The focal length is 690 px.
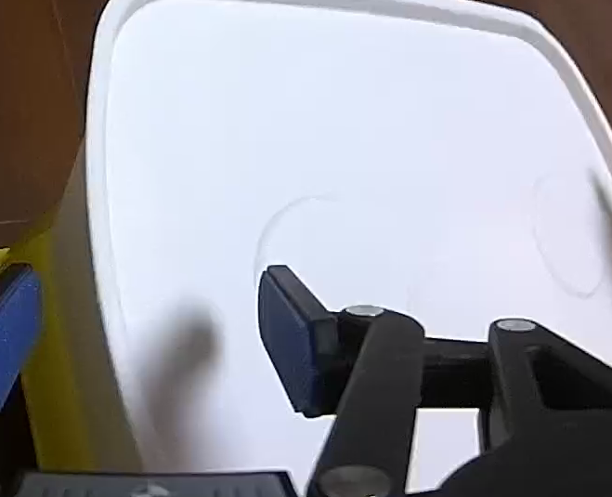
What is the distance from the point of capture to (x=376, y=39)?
270 mm

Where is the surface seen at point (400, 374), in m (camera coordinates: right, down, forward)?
(0.013, 0.017, 0.091)

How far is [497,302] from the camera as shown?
0.262 metres

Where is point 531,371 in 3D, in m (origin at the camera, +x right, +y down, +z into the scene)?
(0.034, 0.019, 0.099)

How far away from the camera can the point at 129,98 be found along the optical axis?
189mm

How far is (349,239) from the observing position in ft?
0.728

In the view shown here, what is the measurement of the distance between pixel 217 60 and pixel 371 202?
0.070 m

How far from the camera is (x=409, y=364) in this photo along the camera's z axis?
0.094 meters

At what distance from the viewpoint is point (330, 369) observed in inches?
4.47

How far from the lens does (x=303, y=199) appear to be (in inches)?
8.50

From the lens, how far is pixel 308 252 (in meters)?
0.209

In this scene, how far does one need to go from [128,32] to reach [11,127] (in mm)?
337
